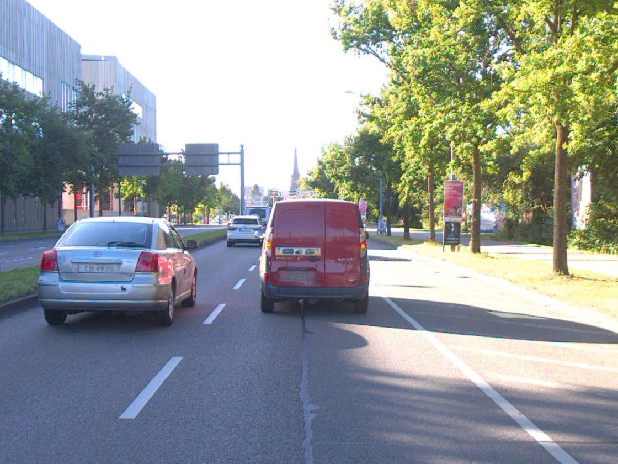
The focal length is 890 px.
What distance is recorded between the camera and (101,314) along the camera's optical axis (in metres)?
11.0

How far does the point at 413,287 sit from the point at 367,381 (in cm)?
1125

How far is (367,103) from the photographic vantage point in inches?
1688

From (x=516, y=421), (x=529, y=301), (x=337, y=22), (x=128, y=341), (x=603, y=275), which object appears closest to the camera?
(x=516, y=421)

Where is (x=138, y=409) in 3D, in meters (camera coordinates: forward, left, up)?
(7.07, 1.34, -1.33)

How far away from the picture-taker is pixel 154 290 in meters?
11.2

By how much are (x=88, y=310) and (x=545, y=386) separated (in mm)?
5608

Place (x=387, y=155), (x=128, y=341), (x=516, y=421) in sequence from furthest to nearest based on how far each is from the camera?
(x=387, y=155), (x=128, y=341), (x=516, y=421)

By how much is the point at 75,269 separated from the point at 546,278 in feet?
41.6

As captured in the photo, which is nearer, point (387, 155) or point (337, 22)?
point (337, 22)

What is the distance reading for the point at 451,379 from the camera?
340 inches

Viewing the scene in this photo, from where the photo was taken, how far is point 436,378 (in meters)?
8.58

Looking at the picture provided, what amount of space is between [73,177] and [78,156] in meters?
8.97

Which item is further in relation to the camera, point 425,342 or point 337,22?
point 337,22

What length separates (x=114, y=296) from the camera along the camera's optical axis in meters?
10.9

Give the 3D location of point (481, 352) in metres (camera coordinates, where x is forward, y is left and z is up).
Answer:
(10.27, -1.99, -1.32)

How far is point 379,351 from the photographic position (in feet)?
33.9

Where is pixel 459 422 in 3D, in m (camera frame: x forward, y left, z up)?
(6.72, -1.14, -1.37)

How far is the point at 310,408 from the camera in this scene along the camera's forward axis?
716cm

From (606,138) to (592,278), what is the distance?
15.2m

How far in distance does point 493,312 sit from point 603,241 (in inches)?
936

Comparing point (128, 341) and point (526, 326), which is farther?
point (526, 326)

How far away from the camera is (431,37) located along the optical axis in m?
26.7
